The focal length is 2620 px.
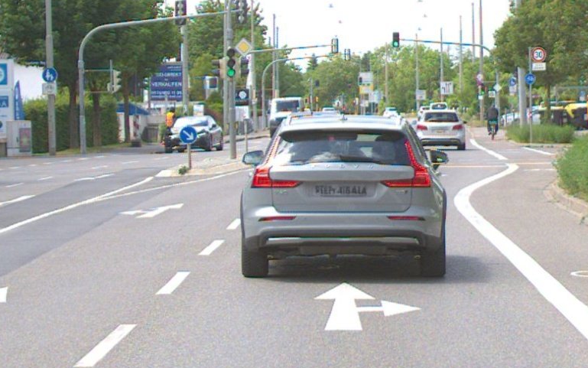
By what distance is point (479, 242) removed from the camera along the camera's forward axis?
90.6 feet

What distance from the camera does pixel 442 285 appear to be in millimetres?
21257

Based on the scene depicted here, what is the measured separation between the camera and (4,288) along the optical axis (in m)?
21.4

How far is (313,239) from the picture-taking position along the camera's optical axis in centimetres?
2248

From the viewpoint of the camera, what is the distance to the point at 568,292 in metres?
20.7

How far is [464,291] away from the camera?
820 inches

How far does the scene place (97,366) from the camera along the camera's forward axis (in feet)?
49.3

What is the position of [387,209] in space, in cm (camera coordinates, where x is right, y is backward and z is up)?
(80, -2235, -21)

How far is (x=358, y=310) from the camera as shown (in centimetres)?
1872

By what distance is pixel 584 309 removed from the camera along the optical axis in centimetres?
1896
